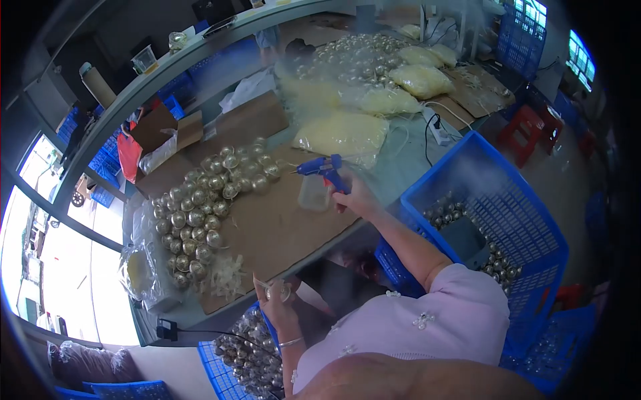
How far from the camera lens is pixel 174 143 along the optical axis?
2.014ft

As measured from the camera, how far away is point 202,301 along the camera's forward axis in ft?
1.659

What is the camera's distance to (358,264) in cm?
109.3

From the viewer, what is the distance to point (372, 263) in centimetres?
108.5

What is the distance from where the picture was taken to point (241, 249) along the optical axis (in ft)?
1.869

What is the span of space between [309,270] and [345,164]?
36.6 centimetres

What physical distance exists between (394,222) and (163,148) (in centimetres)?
78.7

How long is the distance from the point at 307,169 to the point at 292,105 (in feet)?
1.516

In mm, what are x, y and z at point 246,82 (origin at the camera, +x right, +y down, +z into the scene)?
(-308, -595, 901)

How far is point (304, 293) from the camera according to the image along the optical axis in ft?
2.439

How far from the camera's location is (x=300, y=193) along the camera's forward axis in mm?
585

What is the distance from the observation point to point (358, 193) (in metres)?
0.417

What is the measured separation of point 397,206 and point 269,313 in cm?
43.0

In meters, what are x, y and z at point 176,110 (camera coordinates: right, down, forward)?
(-1.529, -1.039, 1.893)

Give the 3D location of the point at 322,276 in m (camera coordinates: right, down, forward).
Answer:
(0.053, 0.259, 0.655)

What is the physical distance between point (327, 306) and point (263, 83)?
3.364ft

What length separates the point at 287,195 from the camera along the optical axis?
0.607 meters
